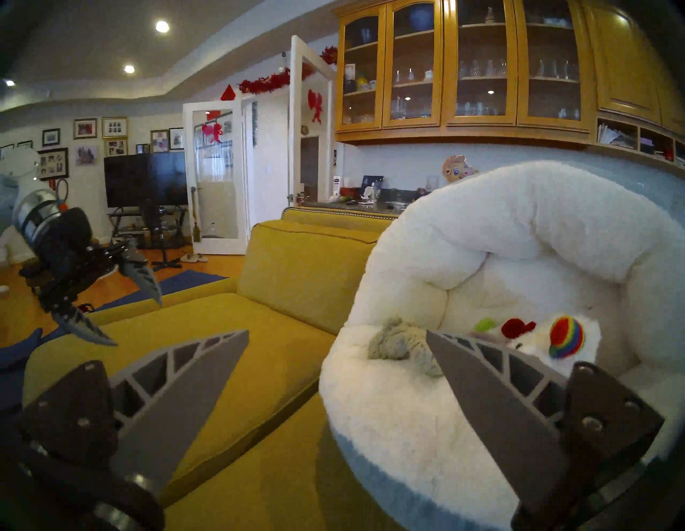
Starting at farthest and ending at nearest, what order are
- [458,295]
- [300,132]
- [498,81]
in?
[300,132] > [498,81] > [458,295]

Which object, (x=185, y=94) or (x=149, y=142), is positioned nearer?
(x=185, y=94)

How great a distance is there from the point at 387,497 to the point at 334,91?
2.564m

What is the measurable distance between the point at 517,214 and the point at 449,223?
0.095m

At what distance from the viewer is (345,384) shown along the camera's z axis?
0.283 m

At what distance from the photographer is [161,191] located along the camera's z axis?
374.1 cm

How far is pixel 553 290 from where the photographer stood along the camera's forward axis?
1.122ft

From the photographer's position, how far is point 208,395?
0.079 meters

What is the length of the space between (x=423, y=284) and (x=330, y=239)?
15.28 inches

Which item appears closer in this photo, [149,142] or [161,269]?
[161,269]

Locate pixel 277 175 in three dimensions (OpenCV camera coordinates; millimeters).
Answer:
(-850, -1244, 3635)

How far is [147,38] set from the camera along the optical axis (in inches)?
90.60

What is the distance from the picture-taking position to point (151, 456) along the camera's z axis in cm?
5.3

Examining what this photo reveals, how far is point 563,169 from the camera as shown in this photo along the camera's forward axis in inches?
9.42

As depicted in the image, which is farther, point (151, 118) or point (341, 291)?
point (151, 118)

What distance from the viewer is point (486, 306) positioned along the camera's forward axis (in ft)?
1.371

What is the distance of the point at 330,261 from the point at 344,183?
1585 mm

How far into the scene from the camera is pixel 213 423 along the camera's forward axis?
1.259 ft

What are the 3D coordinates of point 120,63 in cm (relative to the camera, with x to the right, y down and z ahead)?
(-300.1, -275.8, 268.8)

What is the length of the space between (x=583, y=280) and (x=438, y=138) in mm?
1649

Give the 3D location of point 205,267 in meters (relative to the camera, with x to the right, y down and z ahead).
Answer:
(-1.624, 0.057, 3.106)

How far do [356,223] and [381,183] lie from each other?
52.18 inches

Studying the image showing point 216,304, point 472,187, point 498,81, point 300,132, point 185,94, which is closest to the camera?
point 472,187
